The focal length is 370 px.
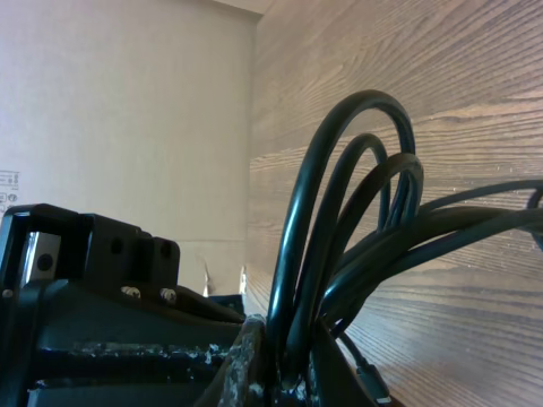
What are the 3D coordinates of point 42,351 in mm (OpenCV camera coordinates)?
(-65, 42, 110)

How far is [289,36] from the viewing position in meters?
0.794

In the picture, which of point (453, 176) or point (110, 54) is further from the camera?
point (110, 54)

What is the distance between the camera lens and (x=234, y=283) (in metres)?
1.003

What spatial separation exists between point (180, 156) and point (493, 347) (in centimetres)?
79.2

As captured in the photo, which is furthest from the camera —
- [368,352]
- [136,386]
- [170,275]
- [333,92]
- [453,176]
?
[333,92]

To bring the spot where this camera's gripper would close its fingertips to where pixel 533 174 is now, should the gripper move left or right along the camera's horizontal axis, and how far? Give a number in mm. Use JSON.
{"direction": "right", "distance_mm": 216}

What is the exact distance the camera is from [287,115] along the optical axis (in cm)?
78.4

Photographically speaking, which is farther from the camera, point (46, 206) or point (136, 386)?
point (46, 206)

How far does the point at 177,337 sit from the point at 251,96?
95.5 cm

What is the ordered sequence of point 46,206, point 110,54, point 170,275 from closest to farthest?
point 46,206
point 170,275
point 110,54

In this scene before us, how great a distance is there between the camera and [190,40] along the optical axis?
3.076ft

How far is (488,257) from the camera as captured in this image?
333 mm

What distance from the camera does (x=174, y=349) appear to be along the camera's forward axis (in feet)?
0.355

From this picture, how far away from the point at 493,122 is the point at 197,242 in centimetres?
76.8

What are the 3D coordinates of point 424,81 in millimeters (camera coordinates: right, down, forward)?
(180, -143, 417)

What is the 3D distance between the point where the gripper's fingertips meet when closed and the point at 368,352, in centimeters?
45.7

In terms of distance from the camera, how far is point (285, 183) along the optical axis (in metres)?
0.784

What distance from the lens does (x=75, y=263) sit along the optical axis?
14.2 cm

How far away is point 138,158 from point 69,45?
0.281 metres

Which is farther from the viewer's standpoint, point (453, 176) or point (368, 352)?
point (368, 352)

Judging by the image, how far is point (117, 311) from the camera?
0.112 metres

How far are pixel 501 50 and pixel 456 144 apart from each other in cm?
9.5

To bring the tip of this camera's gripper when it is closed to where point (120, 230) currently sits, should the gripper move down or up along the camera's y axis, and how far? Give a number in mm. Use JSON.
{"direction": "up", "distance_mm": 23}

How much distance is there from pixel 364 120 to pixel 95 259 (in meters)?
0.454

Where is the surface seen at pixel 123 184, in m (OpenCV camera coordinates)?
(-0.345, -0.044, 0.891)

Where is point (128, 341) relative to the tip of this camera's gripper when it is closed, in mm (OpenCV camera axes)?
(-48, 5, 14)
